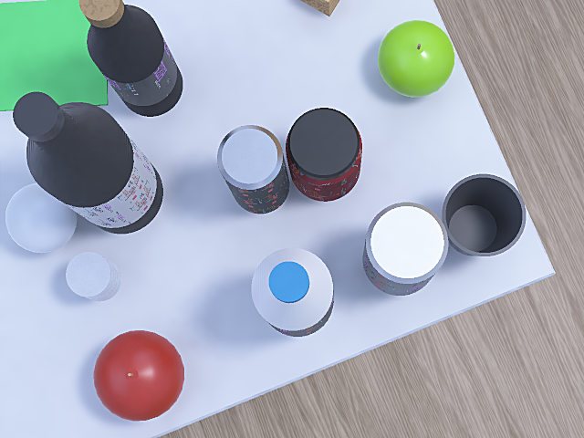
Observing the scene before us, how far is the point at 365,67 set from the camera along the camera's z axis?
104.6cm

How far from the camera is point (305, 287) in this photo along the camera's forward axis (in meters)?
0.827

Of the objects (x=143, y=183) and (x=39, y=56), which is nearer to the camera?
(x=143, y=183)

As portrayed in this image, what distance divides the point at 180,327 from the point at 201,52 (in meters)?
0.257

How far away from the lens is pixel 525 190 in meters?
1.869

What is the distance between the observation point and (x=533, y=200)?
73.45 inches

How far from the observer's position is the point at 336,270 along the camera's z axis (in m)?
1.018

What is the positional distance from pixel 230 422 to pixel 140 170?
98.9 centimetres

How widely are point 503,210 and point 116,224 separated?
1.106ft

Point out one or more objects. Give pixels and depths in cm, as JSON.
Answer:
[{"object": "can", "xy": [254, 168], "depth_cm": 89.9}, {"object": "bottle", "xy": [293, 292], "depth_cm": 82.7}]

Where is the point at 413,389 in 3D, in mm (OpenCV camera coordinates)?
(198, 276, 1827)

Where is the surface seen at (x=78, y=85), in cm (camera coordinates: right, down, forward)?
(-19.9, -12.5, 105.1)

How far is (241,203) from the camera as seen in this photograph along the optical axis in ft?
3.250

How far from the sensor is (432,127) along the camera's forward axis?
1.034 metres

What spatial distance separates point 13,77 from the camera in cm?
105.4

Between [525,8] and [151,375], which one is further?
[525,8]

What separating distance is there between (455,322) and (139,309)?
0.920 m
